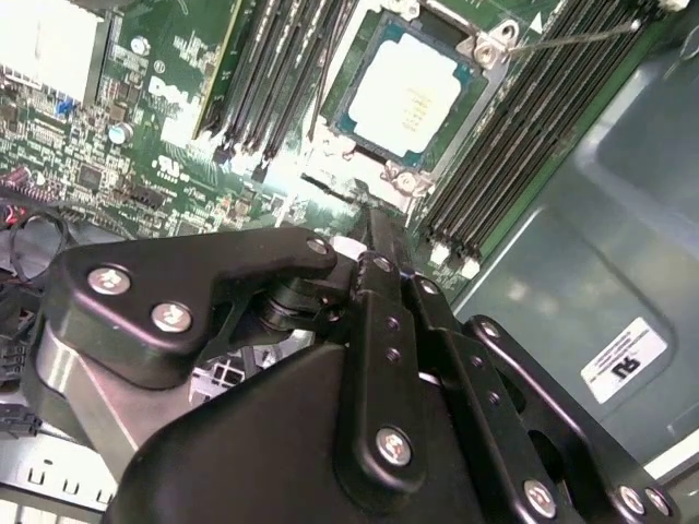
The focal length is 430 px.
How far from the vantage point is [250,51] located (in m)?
0.200

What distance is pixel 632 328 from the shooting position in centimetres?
15.1

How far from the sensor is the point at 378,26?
194 millimetres

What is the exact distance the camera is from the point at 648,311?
149 millimetres

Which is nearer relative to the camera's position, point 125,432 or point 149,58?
point 125,432

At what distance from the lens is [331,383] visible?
0.077 m

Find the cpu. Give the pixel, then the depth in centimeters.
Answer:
[410, 92], 20.3 centimeters

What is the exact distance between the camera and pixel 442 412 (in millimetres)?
86

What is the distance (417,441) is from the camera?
0.065 meters

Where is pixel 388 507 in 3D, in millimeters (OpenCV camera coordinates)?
(5, 34, 58)

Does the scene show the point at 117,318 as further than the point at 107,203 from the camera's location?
No

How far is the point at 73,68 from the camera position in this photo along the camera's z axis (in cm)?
20.1

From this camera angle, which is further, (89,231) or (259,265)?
(89,231)

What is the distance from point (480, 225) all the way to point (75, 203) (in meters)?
0.231

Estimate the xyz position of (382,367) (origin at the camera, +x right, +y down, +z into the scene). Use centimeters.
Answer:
(0.6, 1.9, 7.7)

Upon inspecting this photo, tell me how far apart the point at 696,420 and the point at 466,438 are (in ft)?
0.270

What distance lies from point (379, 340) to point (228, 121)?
16.9 cm

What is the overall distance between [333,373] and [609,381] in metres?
0.120
